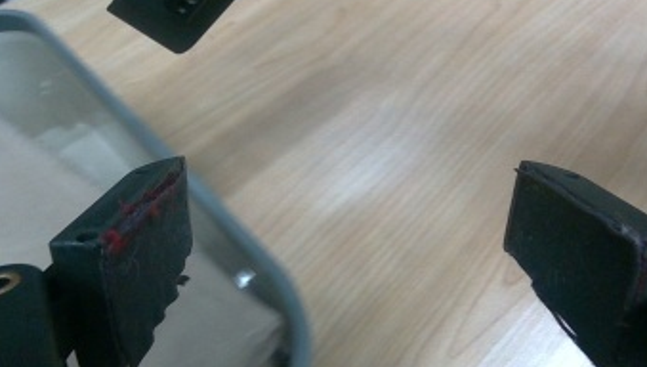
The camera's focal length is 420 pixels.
The camera sees the point at column 399, row 150 at a depth of 27.2 centimetres.
Going straight from the point at column 558, row 274 to the point at column 331, row 302 covers 15.1 centimetres.
Of the point at column 367, row 14 and the point at column 334, row 270, the camera is farther from the point at column 367, row 14.
The distance from the camera to the point at column 558, row 274 is 8.4 centimetres.
Relative to the camera, the point at column 546, row 348 sits at a depth of 20.6 centimetres.
Measured from the camera, the point at column 331, row 302 is 22.1 centimetres away.
The point at column 405, row 295 lies at roughly 22.2 centimetres from the camera.
